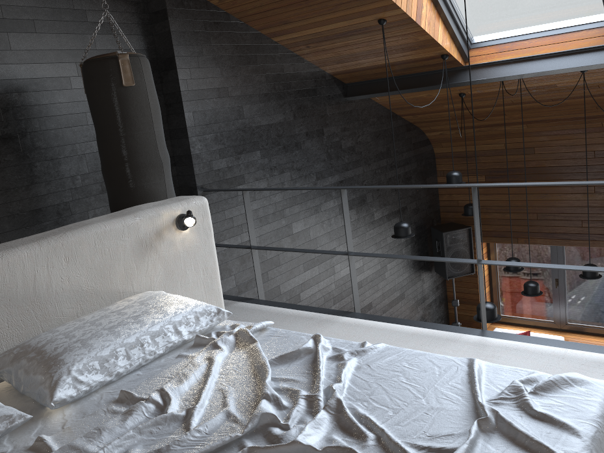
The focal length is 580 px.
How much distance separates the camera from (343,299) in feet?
21.5

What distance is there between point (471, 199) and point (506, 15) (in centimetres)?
341

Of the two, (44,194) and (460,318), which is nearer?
(44,194)

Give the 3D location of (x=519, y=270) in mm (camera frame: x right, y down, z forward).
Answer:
(2291, 459, 6095)

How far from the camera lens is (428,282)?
8305mm

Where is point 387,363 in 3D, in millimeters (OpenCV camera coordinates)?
(287, 458, 1932)

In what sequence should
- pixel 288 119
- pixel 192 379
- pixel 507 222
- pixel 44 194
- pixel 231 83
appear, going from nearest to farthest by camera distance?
pixel 192 379, pixel 44 194, pixel 231 83, pixel 288 119, pixel 507 222

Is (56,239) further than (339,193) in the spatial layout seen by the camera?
No

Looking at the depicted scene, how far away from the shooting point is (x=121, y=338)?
2127 mm

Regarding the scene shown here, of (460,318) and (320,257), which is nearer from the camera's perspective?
(320,257)

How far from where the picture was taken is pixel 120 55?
3402 mm

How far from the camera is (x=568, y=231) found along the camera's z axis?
7.56 meters

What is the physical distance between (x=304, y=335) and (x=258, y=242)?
3158 millimetres

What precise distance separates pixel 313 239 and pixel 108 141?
2.94 meters

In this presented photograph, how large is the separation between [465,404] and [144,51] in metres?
3.88

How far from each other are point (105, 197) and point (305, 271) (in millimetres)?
2358

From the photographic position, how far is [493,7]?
521 centimetres

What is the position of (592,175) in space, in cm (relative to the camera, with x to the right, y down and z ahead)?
(364, -64, 723)

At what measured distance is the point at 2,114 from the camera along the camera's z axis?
3.66 meters

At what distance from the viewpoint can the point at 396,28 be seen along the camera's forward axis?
496cm

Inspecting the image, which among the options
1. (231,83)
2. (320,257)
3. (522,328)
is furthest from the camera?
(522,328)

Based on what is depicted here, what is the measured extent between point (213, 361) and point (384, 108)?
222 inches

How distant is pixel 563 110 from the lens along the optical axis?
21.9 feet
